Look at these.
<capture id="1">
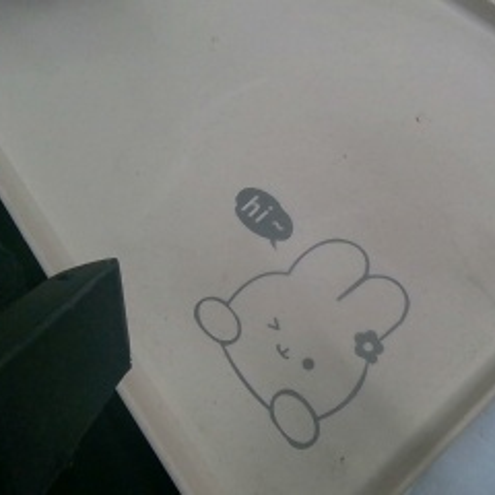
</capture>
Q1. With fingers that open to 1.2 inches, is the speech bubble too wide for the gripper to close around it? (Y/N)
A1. N

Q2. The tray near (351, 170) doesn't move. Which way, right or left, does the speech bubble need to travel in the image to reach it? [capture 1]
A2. Right

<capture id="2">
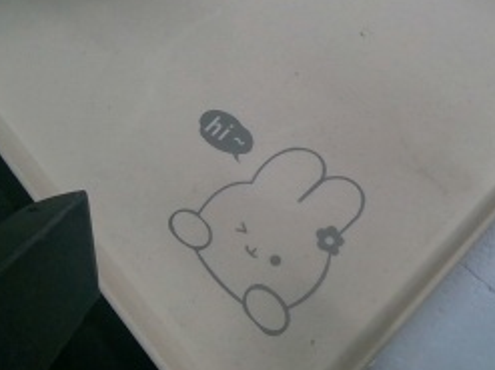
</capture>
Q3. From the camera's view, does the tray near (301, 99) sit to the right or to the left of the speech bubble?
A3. Right

